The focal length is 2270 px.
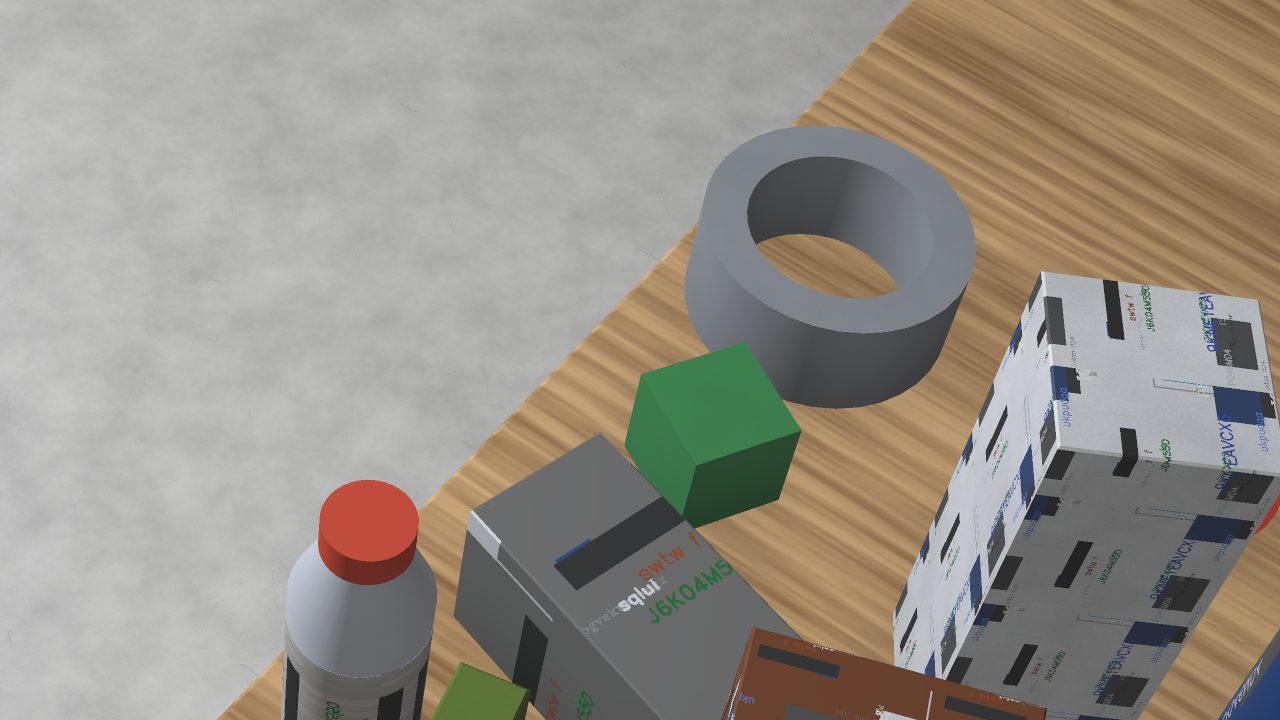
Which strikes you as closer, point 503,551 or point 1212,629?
point 503,551

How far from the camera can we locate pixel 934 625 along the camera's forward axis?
78.3 cm

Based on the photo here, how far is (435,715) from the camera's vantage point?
0.77 m

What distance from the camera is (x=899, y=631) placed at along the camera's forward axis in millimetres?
837

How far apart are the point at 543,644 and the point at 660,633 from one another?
4.7cm

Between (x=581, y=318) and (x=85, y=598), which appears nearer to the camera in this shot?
(x=85, y=598)

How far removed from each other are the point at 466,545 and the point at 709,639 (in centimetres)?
9.4

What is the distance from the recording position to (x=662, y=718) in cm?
73.2

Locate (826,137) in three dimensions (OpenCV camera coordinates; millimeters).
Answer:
(77, -92, 939)

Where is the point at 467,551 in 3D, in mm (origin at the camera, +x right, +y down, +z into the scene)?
(-60, 66, 789)

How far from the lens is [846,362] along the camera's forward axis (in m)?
0.89

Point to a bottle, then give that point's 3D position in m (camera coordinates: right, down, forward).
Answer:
[359, 612], at (-0.086, 0.077, 0.696)

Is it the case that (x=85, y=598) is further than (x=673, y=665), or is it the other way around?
(x=85, y=598)

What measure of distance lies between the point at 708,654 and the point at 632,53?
151.0 centimetres

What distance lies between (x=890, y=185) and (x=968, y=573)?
237 mm

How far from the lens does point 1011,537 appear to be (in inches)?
27.38

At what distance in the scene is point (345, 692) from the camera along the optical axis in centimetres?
72.2

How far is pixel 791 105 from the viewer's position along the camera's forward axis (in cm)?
219.4
